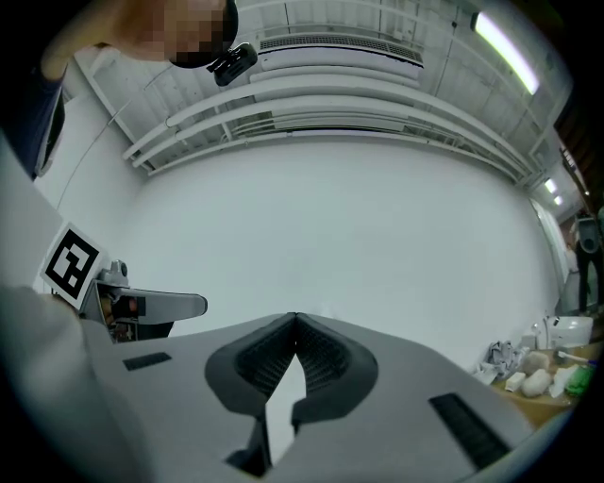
> How far away does the surface at (351, 227) sit from the point where this was shot in cm? Round it.
The depth of the surface at (351, 227) is 73cm.
> How far away does the surface at (206, 145) sit from the point where this was shot in cm? Round it.
The depth of the surface at (206, 145) is 126cm.
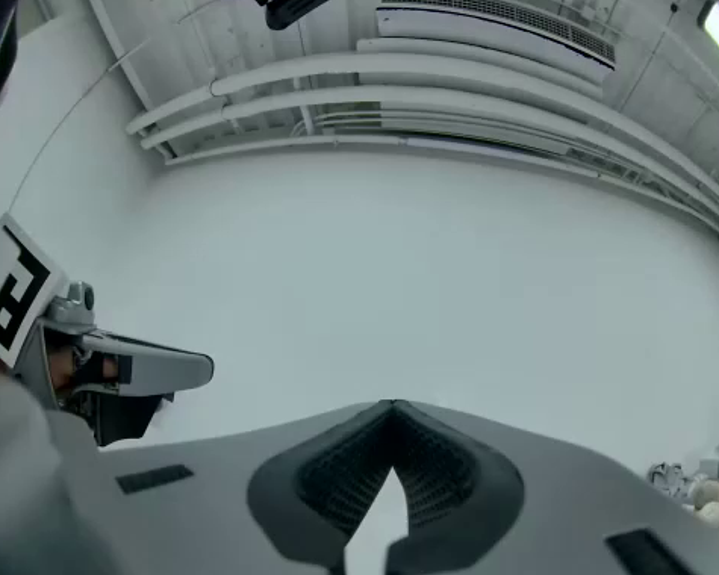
> How far away does the surface at (448, 327) sit from the point where this was shot in cm? Round it.
The depth of the surface at (448, 327) is 79cm.
> How far away does the surface at (506, 192) sit from the point where this was shot in cm? Round it.
The depth of the surface at (506, 192) is 104cm.
